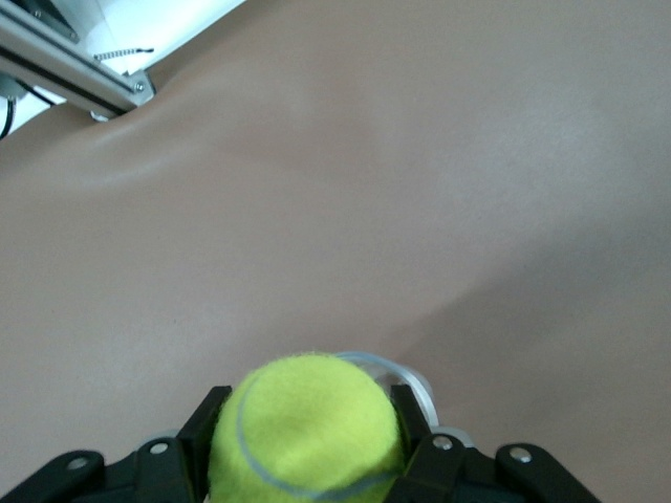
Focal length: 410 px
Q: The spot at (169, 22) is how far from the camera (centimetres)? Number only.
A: 46
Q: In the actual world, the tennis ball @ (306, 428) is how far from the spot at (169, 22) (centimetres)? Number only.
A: 51
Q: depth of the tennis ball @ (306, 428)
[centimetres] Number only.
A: 11
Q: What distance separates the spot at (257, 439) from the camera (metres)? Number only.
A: 0.11
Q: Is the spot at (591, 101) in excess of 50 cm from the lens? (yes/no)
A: No
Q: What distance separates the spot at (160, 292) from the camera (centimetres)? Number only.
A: 45
